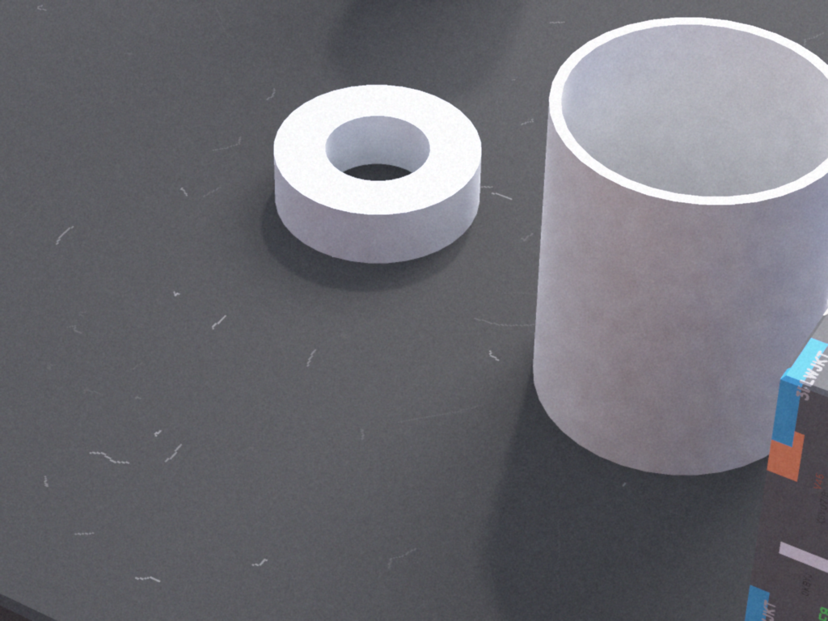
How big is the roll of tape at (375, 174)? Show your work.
Physical size: about 6.1 cm
Edge pixels: (275, 174), (479, 174)
Size in the image = 479 - 275 = 204 px
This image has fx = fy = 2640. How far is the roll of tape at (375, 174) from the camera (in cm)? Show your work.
Depth = focal length * physical size / size in the image = 2640 * 6.1 / 204 = 78.9 cm
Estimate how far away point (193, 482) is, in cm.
71.9
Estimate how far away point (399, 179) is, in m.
0.787
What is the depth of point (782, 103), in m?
0.721
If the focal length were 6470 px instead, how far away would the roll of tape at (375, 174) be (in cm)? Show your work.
Depth = focal length * physical size / size in the image = 6470 * 6.1 / 204 = 193.5 cm
